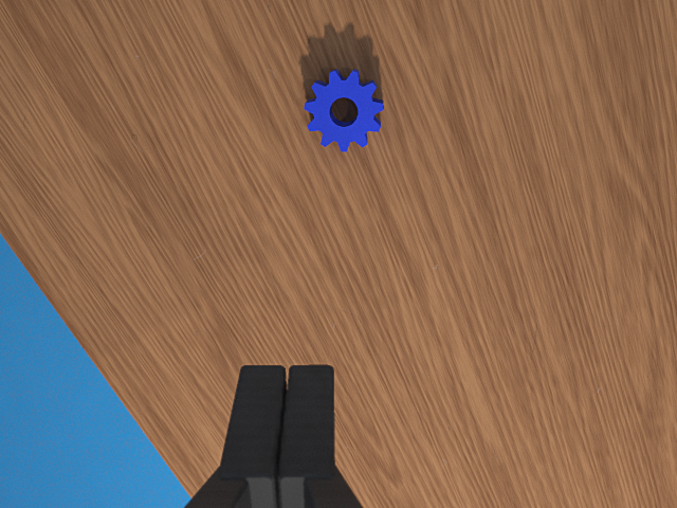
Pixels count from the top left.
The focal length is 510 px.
Which sits closer to the camera, the point at x=396, y=256 or the gear near x=333, y=124, in this frame? the gear near x=333, y=124
At what distance from the camera does the point at x=506, y=206 appear? Answer in centimeters. 23.1 centimetres
Looking at this photo, what's the depth of the point at x=412, y=472? Answer in centimeters. 30.1 centimetres
the point at x=623, y=14 further than 50 centimetres from cam
(yes/no) no
I'm wondering how far the gear near x=333, y=124 is from the point at x=604, y=91. Answer in centimeters. 11.1 centimetres
Is it more than 14 centimetres from the camera to the point at x=462, y=78? (yes/no) yes
Find the distance between the point at x=515, y=126 and the camera. Answer in centimeters. 21.6 centimetres
